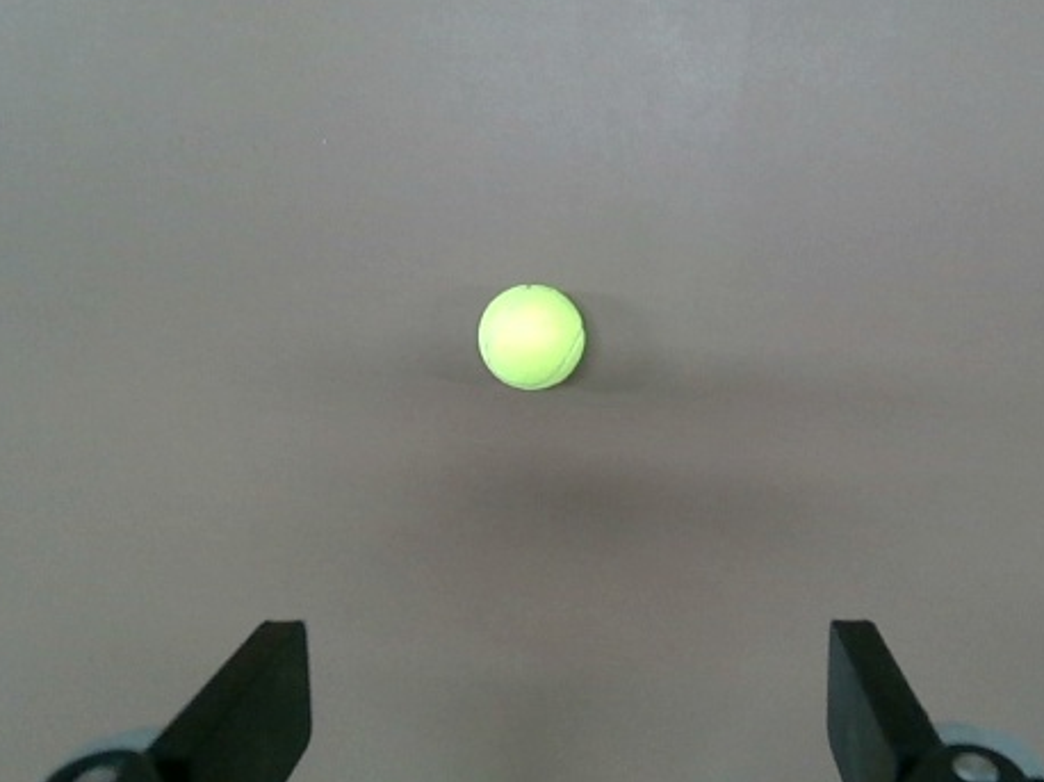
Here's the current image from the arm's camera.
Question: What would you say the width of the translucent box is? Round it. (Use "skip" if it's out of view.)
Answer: skip

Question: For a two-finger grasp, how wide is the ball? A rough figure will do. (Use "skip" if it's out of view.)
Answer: Probably around 67 mm.

